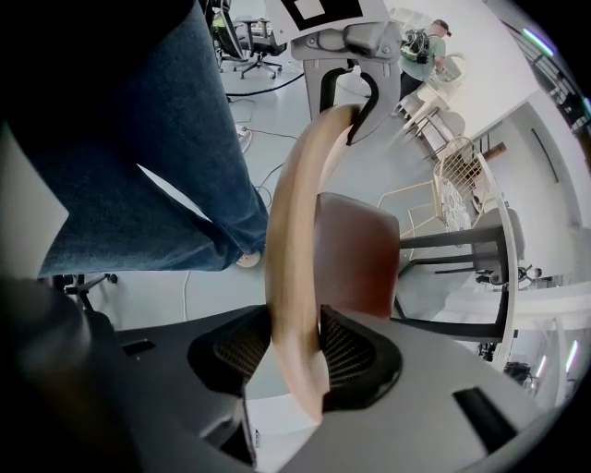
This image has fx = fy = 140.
estimated depth of point (416, 288): 35.4 inches
relative depth point (271, 143) wrt point (235, 289): 6.5 inches
point (412, 227) camera depth: 39.8 inches
point (249, 297)/point (350, 168) farther from lens: point (350, 168)
point (405, 211) distance from lens: 40.5 inches
range point (271, 143) to point (249, 297): 40.6 inches
